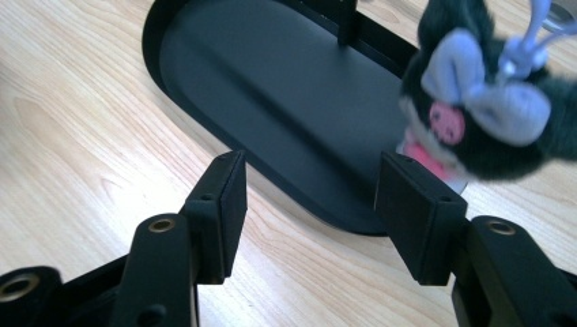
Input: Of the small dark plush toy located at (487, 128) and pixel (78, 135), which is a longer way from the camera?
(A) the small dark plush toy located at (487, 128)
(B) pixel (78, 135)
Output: B
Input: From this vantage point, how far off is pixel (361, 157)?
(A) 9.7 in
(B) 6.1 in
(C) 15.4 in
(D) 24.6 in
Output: A
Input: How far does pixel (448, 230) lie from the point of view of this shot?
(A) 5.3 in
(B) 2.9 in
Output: B
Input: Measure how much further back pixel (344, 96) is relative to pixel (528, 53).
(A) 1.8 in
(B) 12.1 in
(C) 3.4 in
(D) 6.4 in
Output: D
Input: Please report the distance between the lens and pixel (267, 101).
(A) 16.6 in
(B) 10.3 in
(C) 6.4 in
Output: B
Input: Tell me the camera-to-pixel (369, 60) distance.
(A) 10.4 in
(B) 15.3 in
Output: A
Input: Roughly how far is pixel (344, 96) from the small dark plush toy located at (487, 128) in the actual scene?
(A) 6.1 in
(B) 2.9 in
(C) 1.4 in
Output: A
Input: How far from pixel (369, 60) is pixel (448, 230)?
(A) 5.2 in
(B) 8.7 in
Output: B
